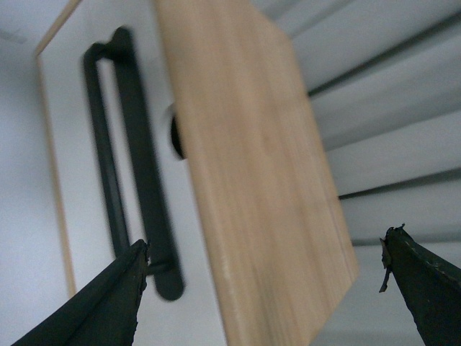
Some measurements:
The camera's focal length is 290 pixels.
Question: What distance lies between the handle located at (137, 159) and the tips of the gripper (inches)?
Answer: 5.1 inches.

